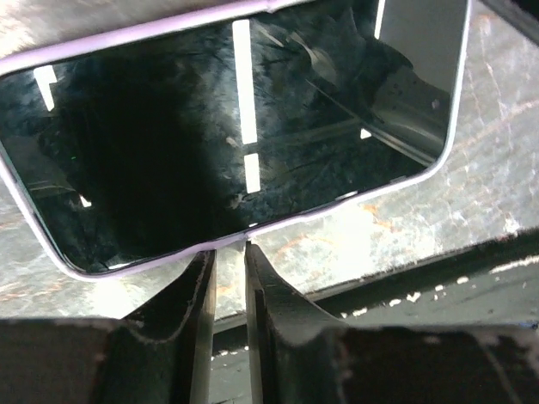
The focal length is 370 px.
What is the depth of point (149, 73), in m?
0.11
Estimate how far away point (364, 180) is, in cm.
15.2
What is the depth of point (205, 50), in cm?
11.0
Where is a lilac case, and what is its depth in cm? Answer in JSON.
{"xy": [34, 58], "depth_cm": 10.0}
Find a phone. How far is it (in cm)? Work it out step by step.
Location: (184, 131)
Endpoints: (4, 180), (461, 71)
Span in pixels = √((461 - 4)² + (180 - 71)²) = 470 px
Physical span ≈ 16.3 cm
Distance = focal length · physical span / span in pixels = 370 · 16.3 / 470 = 12.8 cm
